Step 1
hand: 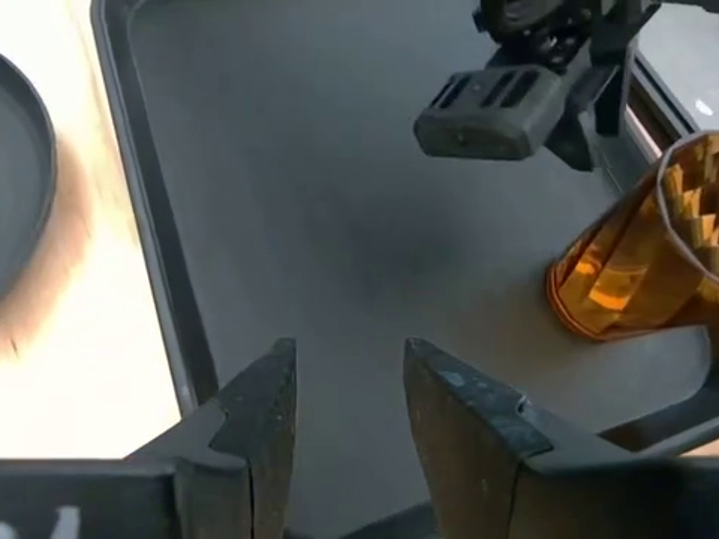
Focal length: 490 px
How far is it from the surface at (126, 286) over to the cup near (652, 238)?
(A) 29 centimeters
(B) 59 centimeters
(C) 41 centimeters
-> (A)
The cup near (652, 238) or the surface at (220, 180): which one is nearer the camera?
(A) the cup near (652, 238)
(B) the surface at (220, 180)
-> (A)
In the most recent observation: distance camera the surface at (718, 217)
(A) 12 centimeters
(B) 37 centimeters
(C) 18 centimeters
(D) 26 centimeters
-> (D)
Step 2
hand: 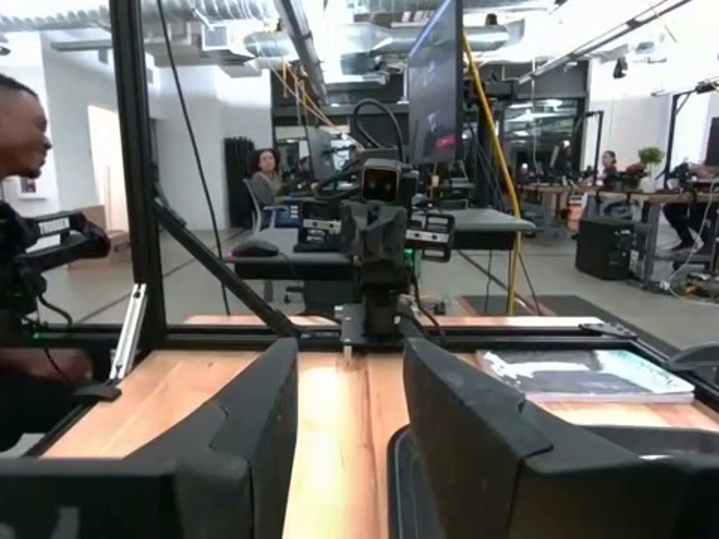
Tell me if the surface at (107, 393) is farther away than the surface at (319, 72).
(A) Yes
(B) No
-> (B)
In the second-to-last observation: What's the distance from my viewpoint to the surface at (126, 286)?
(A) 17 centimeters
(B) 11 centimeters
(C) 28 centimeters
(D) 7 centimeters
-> (C)
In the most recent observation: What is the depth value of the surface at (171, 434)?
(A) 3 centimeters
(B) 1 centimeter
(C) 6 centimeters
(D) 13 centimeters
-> (C)
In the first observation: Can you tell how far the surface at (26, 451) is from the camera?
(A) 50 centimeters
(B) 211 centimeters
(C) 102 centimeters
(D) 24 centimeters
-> (D)
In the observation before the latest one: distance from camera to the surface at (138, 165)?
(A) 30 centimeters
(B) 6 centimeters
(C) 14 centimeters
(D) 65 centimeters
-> (A)
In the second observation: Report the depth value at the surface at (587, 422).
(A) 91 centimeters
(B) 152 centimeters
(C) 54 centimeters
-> (C)
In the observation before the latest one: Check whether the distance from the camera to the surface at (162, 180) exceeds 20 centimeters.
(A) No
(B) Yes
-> (B)
